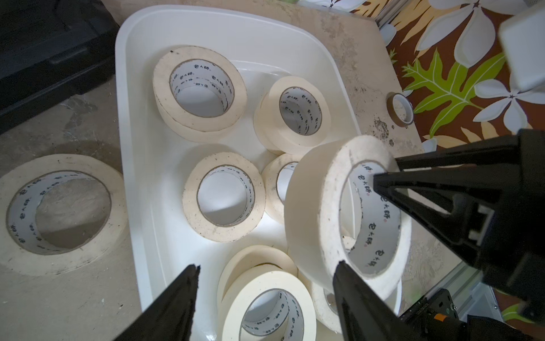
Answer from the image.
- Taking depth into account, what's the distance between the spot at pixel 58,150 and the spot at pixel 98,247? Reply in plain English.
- The real-world distance between the spot at pixel 58,150 and the spot at pixel 98,247 is approximately 13.2 cm.
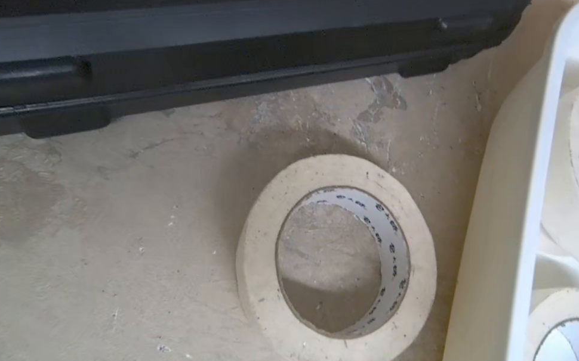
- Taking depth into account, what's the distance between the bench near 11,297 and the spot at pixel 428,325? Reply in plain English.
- The real-world distance between the bench near 11,297 and the spot at pixel 428,325 is approximately 24.0 cm.
